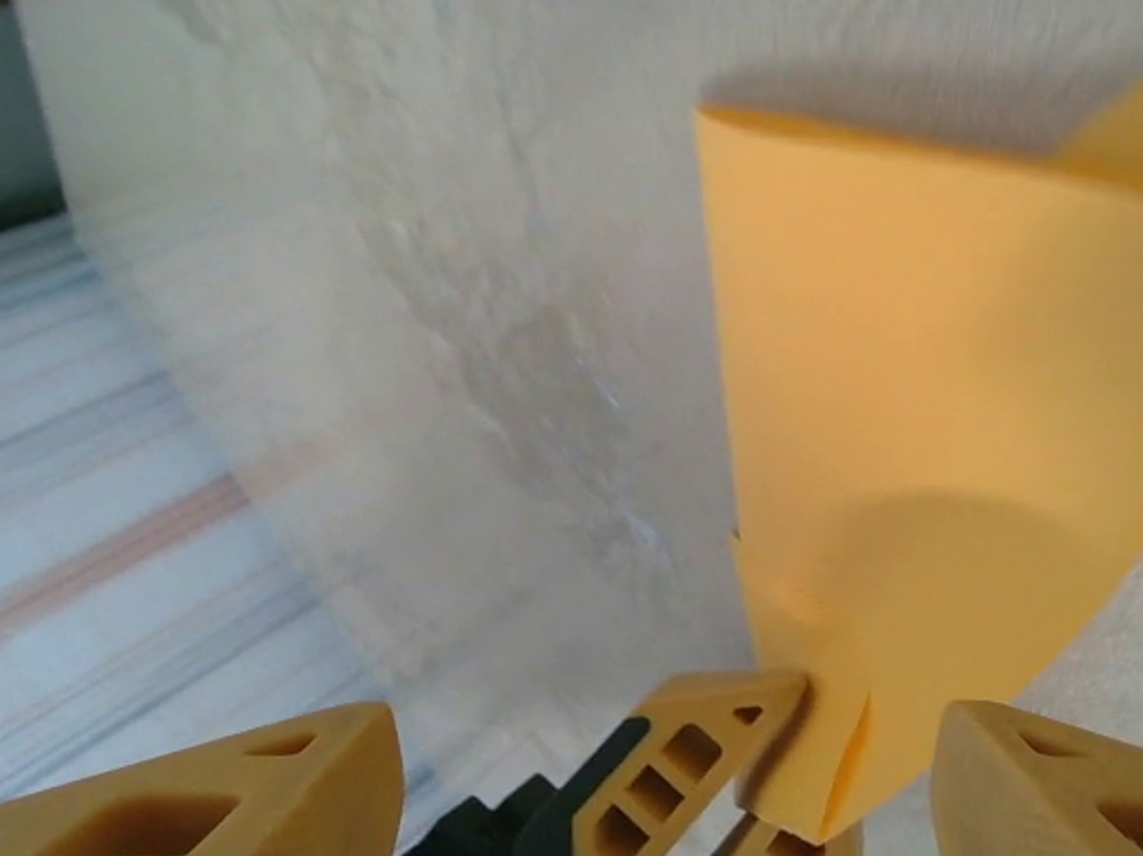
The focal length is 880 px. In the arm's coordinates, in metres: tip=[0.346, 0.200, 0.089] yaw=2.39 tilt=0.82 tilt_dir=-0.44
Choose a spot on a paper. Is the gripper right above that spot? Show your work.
Paper: pixel (955, 410)
Where the gripper would land: (1005, 438)
Offset right in the picture ≈ -0.008 m
Offset up in the picture ≈ 0.000 m
Picture right, in the arm's axes = (cos(yaw), sin(yaw)) = (cos(2.39), sin(2.39)) = (-0.731, 0.683)
Picture up, in the arm's axes = (-sin(yaw), cos(yaw)) = (-0.683, -0.731)
Move = offset right * picture right + offset up * picture up = -0.008 * (-0.731, 0.683) + 0.000 * (-0.683, -0.731) = (0.006, -0.005) m
Goal = tip + move = (0.346, 0.200) + (0.006, -0.005) = (0.352, 0.195) m
Length of the move = sqrt(0.006^2 + (-0.005)^2) = 0.008 m
Lined up (within 0.02 m)? 0.008 < 0.02, so yes
